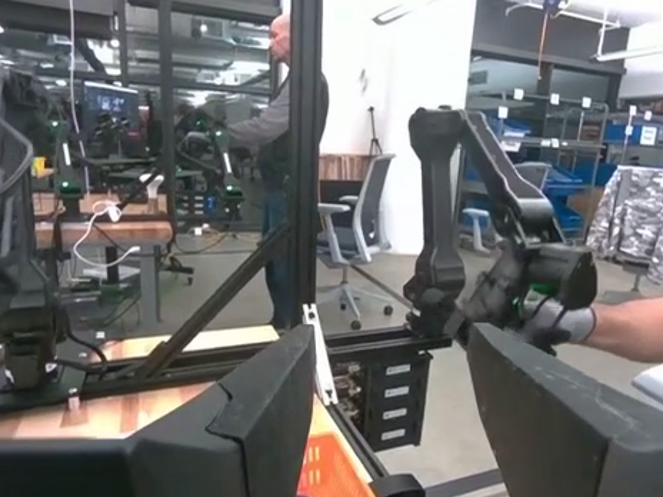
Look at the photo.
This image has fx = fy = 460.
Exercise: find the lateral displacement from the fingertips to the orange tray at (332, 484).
For the orange tray at (332, 484): 3.5 cm left.

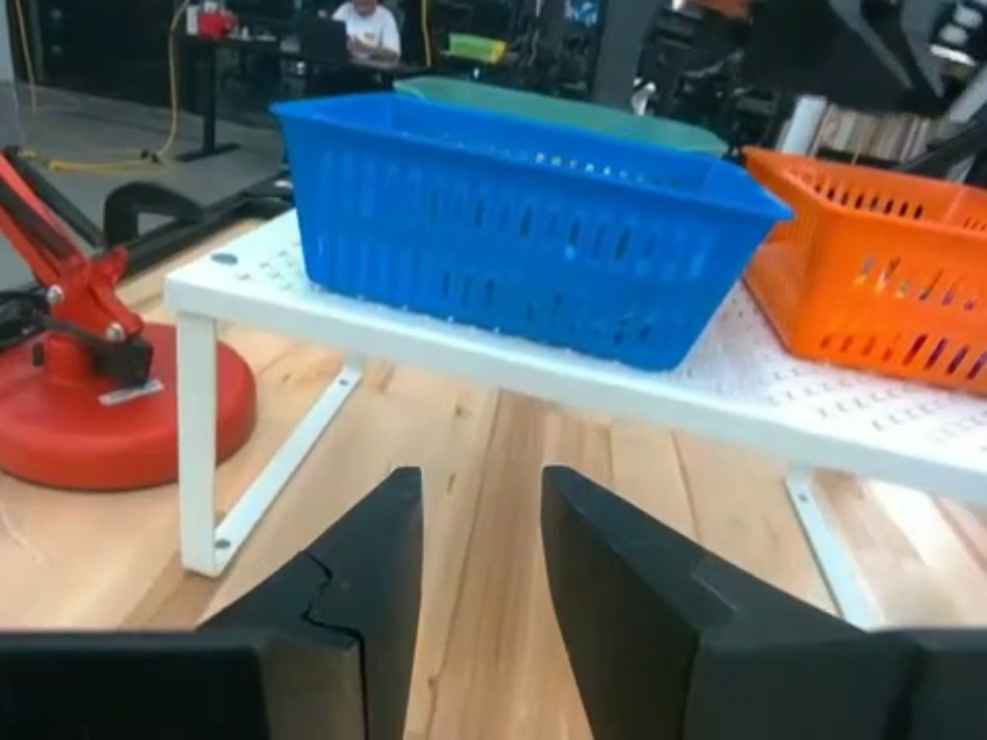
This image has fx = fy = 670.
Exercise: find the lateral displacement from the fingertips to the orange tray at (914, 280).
For the orange tray at (914, 280): 14.9 cm right.

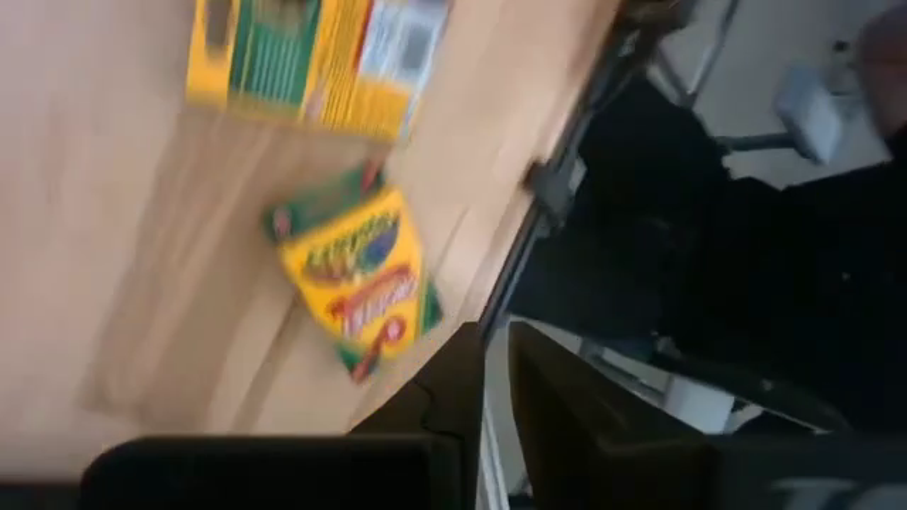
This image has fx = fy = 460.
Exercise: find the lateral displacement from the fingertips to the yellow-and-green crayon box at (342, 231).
For the yellow-and-green crayon box at (342, 231): 7.0 cm left.

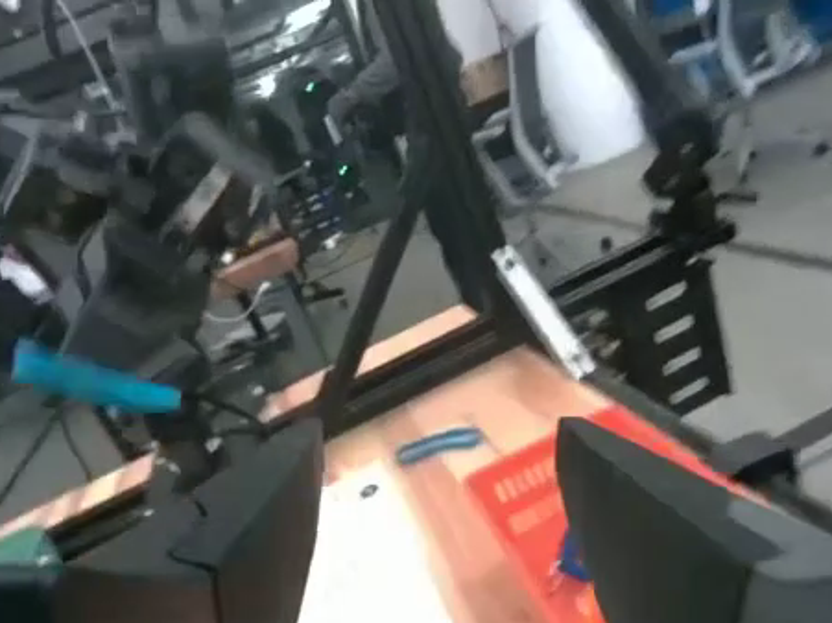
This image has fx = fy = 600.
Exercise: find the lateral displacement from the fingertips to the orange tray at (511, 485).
For the orange tray at (511, 485): 6.7 cm right.

